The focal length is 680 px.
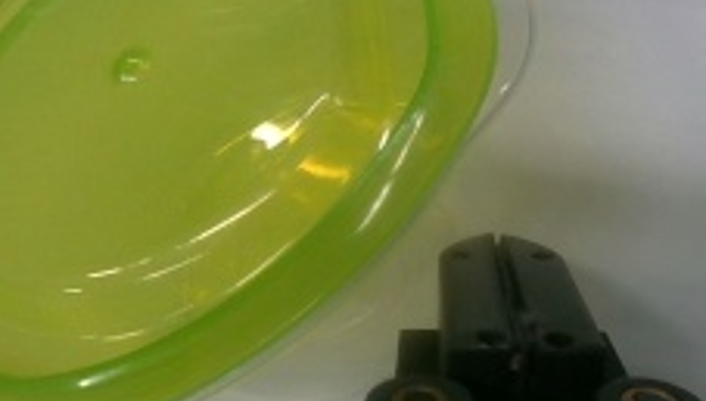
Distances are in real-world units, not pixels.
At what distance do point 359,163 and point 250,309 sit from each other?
0.114 feet

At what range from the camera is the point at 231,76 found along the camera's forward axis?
0.17m

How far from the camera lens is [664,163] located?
0.13 metres

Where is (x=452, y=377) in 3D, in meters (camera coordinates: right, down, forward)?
(0.012, 0.021, 0.076)

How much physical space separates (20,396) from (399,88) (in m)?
0.10

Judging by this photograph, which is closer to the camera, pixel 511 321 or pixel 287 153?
pixel 511 321

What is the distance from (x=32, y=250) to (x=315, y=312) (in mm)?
87

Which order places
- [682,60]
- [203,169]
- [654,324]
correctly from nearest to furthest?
[654,324]
[682,60]
[203,169]

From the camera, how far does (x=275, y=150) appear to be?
0.497 feet

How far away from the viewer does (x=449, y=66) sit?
0.425 ft

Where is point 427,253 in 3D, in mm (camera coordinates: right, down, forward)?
(14, 10, 122)

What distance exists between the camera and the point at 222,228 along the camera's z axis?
14.8cm

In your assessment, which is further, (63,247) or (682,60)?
(63,247)

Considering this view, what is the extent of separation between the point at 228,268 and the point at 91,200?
0.05 metres

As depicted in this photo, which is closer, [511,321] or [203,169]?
[511,321]

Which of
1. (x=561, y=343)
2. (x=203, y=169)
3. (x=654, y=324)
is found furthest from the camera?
(x=203, y=169)

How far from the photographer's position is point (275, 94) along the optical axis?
0.16 meters

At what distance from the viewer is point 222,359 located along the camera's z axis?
0.417 feet

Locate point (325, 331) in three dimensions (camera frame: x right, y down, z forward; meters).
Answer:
(-0.005, 0.024, 0.124)

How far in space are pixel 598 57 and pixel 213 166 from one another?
89 millimetres

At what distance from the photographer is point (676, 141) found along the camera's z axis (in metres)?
0.13

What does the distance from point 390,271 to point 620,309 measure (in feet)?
0.14

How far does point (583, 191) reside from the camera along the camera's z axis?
0.425ft
